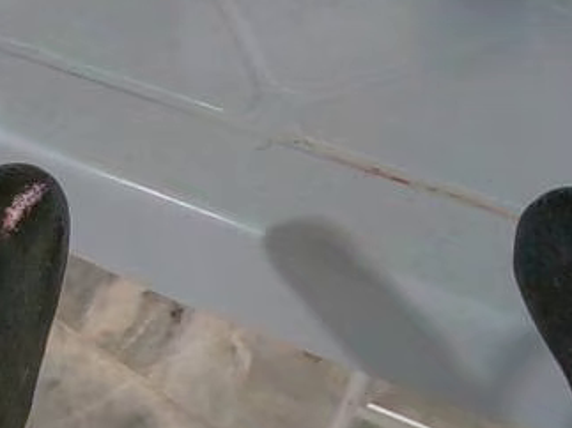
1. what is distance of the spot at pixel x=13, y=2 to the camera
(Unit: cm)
around 23.5 centimeters
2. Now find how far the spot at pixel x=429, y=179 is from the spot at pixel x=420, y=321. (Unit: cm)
around 4.1 centimeters
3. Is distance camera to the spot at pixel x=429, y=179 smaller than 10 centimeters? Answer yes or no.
no
